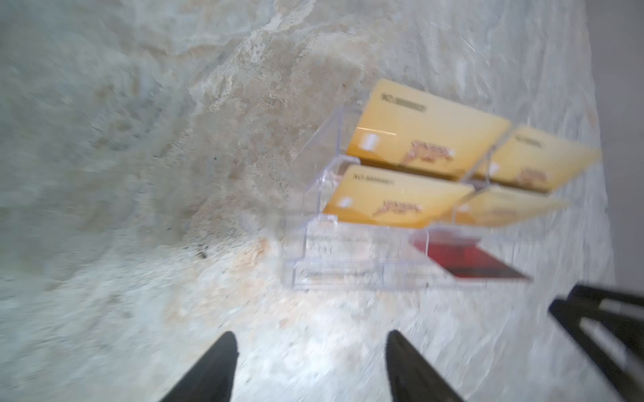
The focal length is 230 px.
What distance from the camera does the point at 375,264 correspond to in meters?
0.219

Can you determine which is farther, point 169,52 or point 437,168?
point 169,52

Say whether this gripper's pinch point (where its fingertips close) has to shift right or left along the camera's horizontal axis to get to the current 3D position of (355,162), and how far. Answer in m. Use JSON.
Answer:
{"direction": "right", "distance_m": 0.025}

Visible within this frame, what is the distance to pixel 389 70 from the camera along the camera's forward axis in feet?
0.774

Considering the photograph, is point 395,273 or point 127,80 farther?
point 395,273

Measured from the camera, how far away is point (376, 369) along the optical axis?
0.216 metres

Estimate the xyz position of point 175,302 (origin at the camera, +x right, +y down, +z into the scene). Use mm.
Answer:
(-99, 61, 166)

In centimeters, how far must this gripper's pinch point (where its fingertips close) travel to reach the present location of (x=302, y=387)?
13.3

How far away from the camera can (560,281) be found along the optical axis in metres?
0.313

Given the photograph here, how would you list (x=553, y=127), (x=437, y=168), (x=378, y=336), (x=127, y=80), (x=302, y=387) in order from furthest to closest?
1. (x=553, y=127)
2. (x=378, y=336)
3. (x=302, y=387)
4. (x=127, y=80)
5. (x=437, y=168)

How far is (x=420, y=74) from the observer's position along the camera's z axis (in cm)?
24.9

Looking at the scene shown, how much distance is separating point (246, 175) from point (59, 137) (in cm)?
12.1

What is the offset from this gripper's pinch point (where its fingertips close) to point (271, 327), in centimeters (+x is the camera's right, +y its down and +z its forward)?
(-3.2, 3.7, 9.3)

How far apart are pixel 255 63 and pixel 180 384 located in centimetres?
21.0

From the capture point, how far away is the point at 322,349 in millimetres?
200

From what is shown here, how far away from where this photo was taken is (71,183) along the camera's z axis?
5.92 inches

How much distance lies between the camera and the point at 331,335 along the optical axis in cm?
20.3

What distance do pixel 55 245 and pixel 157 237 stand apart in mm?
58

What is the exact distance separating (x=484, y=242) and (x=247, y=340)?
11.01 inches

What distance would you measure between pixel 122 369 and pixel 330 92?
263 mm

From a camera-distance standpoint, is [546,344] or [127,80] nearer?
[127,80]

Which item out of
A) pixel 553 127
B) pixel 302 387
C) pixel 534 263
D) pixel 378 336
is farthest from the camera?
pixel 553 127

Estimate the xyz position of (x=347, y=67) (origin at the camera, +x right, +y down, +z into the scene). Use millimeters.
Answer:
(36, -135, 220)

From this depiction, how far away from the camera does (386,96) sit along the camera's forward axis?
0.100 m

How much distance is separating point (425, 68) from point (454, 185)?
0.188 m

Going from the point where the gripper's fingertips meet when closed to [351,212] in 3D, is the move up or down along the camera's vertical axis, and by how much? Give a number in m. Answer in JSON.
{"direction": "up", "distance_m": 0.052}

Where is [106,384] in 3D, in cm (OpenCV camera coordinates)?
(-13.8, 10.8, 15.1)
